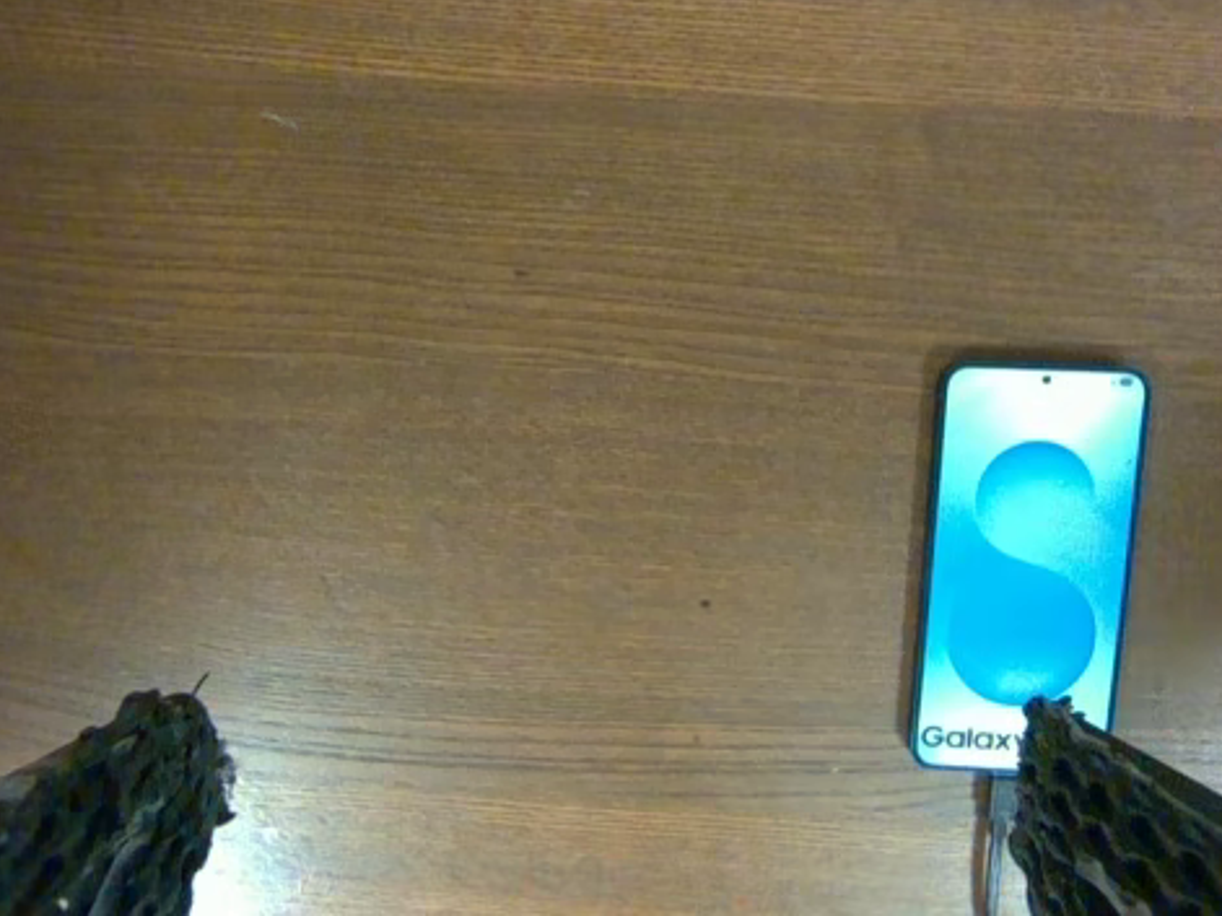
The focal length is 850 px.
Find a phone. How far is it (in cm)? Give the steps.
Pixel: (1033, 499)
Endpoints: (1005, 772), (1047, 366)
Size in the image = √((1047 - 1005)² + (772 - 366)²) = 408 px
Real size ≈ 15.9 cm
Depth = focal length · real size / size in the image = 850 · 15.9 / 408 = 33.1 cm
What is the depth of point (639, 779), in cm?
34.3
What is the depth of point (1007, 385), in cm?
31.2
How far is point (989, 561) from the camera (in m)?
0.320
